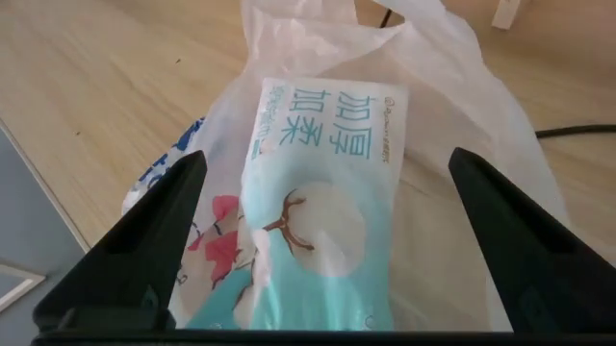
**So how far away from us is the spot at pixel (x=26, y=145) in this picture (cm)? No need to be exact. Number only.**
34

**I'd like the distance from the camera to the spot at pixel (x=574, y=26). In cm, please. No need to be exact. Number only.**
32

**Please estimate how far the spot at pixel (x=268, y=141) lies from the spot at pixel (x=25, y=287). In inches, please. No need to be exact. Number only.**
60

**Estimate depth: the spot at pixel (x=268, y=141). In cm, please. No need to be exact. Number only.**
17

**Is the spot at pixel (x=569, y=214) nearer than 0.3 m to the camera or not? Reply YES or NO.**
YES

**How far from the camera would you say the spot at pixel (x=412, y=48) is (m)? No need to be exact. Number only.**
0.23

